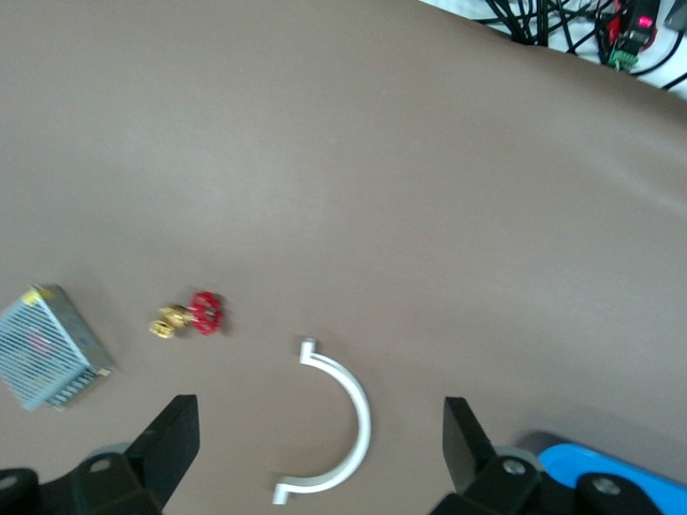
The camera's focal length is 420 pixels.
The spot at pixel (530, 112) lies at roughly 48 cm from the camera.
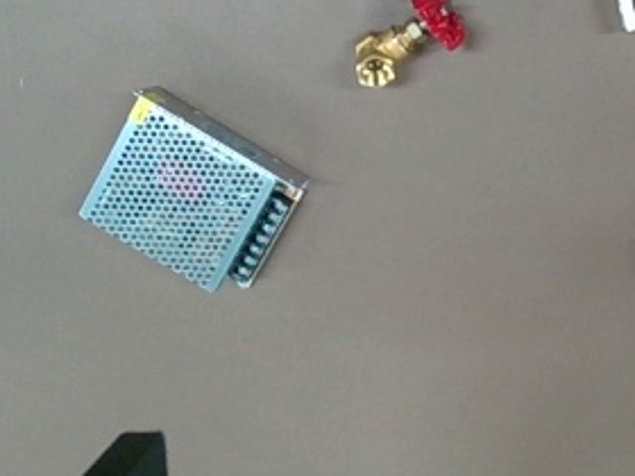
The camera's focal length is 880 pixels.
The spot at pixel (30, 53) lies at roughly 67 cm from the camera.
